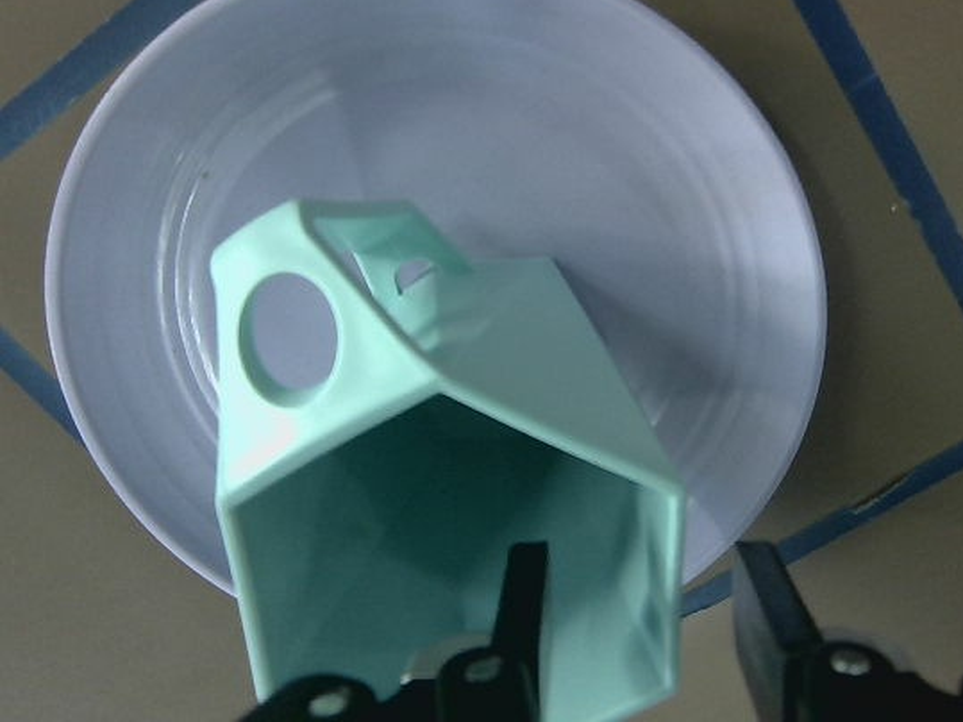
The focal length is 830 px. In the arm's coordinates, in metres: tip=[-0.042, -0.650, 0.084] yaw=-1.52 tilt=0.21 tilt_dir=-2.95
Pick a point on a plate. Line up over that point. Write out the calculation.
Plate: at (486, 86)
Where the gripper would land: (640, 593)
Offset right in the image ≈ -0.031 m
Offset up in the image ≈ 0.090 m
Image right, in the arm's axes = (cos(yaw), sin(yaw)) = (cos(-1.52), sin(-1.52)) = (0.051, -0.999)
Image up, in the arm's axes = (-sin(yaw), cos(yaw)) = (0.999, 0.051)
Move = offset right × image right + offset up × image up = -0.031 × (0.051, -0.999) + 0.090 × (0.999, 0.051) = (0.088, 0.036) m
Target = tip + move = (-0.042, -0.650) + (0.088, 0.036) = (0.046, -0.614) m
Distance to move = √(0.088² + 0.036²) = 0.095 m
Lined up before moving (within 0.02 m)? 0.095 ≥ 0.02, so no
